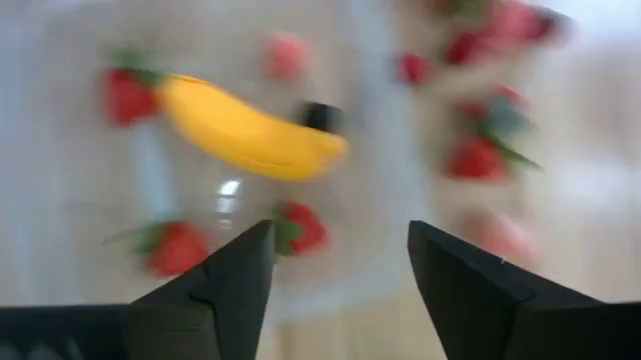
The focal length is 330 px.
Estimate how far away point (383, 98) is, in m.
0.223
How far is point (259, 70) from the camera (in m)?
0.213
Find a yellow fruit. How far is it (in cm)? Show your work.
Position in the image: (283, 150)
Edges: (233, 164), (255, 109)
Size in pixels = √((255 − 233)² + (164 − 109)²) = 59 px
True size ≈ 3.2 cm
Distance = focal length × true size ÷ size in pixels = 330 × 3.2 ÷ 59 = 17.9 cm
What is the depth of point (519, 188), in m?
0.232
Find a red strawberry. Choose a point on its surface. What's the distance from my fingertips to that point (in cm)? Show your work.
Where the fingertips would meet: pixel (350, 236), depth ≈ 10.9 cm
Red strawberry: pixel (132, 104), depth ≈ 17.5 cm
Ahead = object depth − fingertip depth = 17.5 − 10.9 = 6.6 cm
Right of the fingertips ≈ -11.1 cm
Down from the fingertips ≈ -6.0 cm
Distance = √(ahead² + right² + down²) = √(6.6² + (-11.1)² + (-6.0)²) = 14.2 cm
